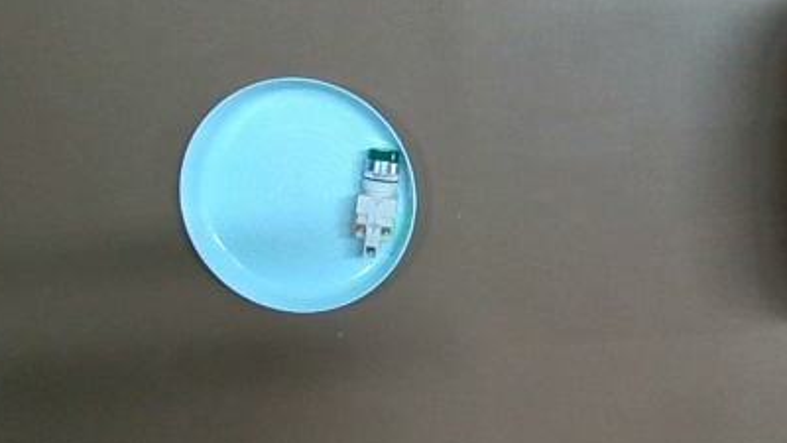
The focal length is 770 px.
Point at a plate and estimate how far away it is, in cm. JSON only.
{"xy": [276, 154], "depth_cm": 60.0}
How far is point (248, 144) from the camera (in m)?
0.60
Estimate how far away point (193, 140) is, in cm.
58.8
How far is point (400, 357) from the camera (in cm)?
63.9
